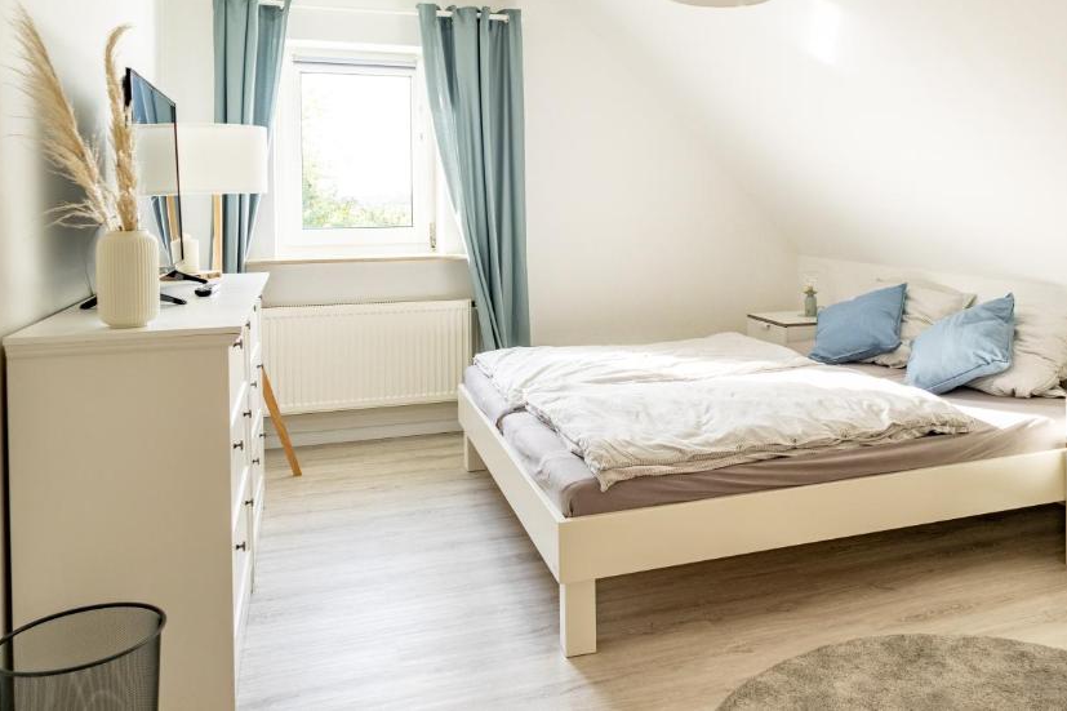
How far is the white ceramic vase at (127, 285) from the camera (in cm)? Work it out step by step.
Endpoints: (128, 230), (127, 328)
Actual span ≈ 22.3 cm
Span in pixels = √((128 - 127)² + (328 - 230)²) = 98 px
Focal length ≈ 850 px
Distance = focal length × actual span / span in pixels = 850 × 22.3 / 98 = 193.4 cm
